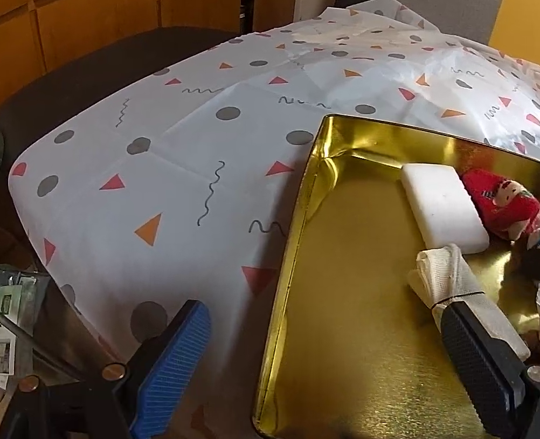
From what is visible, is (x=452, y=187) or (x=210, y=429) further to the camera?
(x=452, y=187)

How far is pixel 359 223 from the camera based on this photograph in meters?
0.27

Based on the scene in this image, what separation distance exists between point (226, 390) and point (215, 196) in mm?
172

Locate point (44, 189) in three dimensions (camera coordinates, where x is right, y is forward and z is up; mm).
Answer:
(-259, 311, 31)

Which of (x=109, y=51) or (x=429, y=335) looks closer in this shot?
(x=429, y=335)

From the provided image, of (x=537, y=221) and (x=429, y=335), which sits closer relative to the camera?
(x=429, y=335)

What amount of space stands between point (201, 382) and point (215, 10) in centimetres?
115.9

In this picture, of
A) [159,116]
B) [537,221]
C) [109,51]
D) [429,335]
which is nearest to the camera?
[429,335]

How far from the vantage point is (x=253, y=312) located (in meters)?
0.22

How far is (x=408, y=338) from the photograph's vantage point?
20.0 centimetres

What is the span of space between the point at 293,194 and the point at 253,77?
0.26m

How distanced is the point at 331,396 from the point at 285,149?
25.1 cm

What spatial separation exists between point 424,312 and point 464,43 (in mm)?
857

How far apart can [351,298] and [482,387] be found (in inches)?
6.52

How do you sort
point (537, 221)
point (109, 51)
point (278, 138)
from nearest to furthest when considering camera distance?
point (537, 221) → point (278, 138) → point (109, 51)

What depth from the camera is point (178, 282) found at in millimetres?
236

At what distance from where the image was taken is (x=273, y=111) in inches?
15.90

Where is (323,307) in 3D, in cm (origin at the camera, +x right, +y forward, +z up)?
(3.6, 22.1, -6.1)

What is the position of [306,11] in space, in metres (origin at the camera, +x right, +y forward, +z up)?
(0.135, 1.317, 0.965)

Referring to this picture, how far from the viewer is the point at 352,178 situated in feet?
1.02

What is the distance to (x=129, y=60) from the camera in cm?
57.6

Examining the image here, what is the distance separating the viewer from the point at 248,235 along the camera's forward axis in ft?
0.88

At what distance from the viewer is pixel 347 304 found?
222mm
